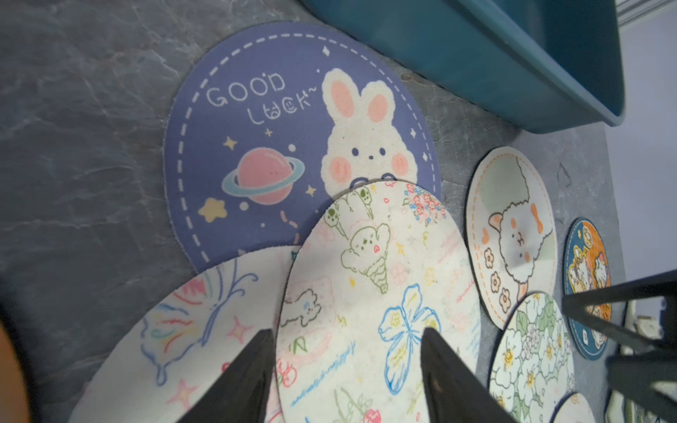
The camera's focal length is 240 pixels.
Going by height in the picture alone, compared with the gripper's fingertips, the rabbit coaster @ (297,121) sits higher.
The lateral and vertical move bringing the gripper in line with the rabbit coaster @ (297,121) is 2.4 centimetres left and 6.9 centimetres up.
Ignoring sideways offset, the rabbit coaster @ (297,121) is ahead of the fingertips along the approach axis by 7.9 centimetres.
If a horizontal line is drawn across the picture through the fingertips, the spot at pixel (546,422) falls below it.
